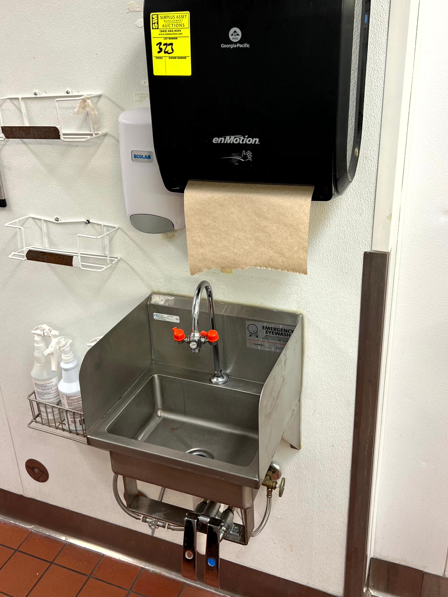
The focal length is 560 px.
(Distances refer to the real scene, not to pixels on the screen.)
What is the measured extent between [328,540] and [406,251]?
0.86 m

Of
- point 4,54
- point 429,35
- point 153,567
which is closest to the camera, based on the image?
point 429,35

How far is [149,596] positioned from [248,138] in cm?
152

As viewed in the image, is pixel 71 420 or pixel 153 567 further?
pixel 153 567

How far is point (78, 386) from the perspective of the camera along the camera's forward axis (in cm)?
157

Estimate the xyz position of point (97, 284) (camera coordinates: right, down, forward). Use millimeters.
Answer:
(-364, -40, 1596)

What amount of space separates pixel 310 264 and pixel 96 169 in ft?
1.99

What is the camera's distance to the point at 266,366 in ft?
4.78

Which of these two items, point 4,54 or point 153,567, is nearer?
point 4,54

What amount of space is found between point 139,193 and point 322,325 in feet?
1.80

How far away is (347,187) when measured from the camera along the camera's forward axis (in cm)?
119

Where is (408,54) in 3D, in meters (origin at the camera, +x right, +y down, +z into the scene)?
(0.36, -0.48, 1.09)

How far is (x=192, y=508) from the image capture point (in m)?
1.82

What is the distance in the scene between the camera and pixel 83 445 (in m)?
1.85

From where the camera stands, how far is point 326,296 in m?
1.35

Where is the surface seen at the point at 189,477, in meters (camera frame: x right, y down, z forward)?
(-0.08, 0.41, 1.30)

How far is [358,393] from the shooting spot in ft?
4.64

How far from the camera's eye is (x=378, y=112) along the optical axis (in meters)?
1.13

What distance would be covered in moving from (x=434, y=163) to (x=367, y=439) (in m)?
0.70

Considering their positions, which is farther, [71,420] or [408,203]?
[71,420]

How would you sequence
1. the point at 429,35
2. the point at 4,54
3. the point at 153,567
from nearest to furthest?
the point at 429,35
the point at 4,54
the point at 153,567

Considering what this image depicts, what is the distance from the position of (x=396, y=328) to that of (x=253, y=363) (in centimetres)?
38

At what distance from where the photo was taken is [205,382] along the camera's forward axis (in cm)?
152
